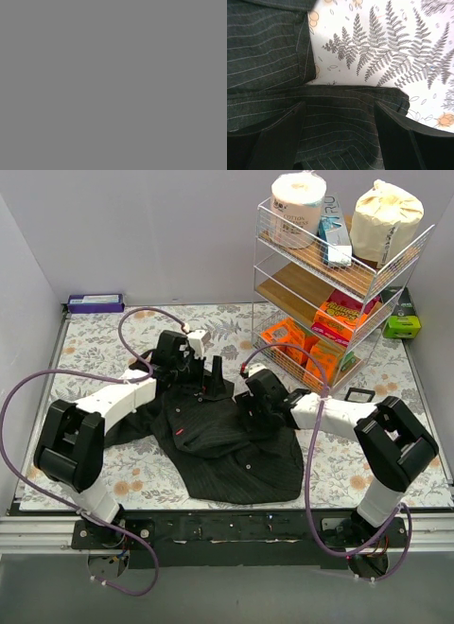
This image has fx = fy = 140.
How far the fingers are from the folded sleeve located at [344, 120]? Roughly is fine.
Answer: 1 in
